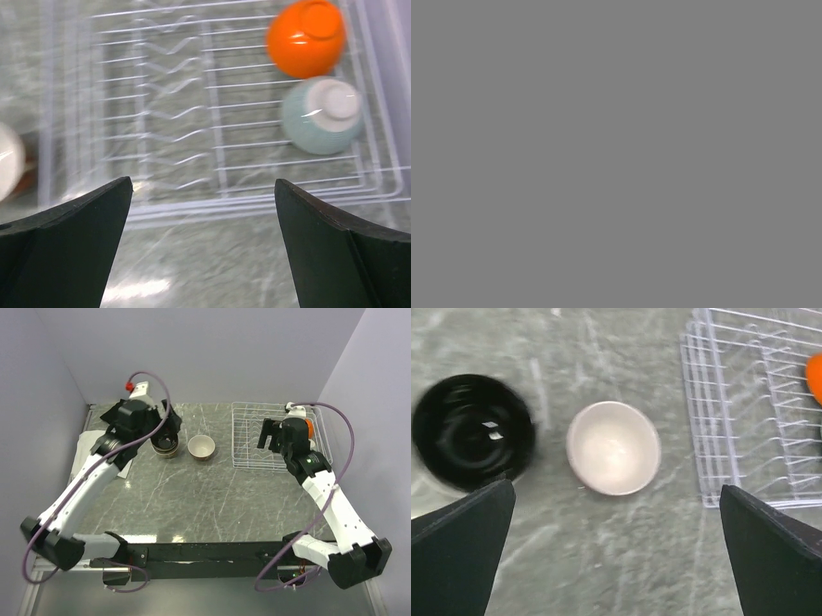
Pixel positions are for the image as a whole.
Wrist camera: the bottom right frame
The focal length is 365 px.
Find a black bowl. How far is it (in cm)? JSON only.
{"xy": [475, 431], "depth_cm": 37.1}
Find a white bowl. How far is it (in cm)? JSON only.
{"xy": [614, 448], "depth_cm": 48.6}
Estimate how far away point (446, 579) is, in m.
0.10
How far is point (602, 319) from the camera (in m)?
0.55
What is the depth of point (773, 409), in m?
0.64
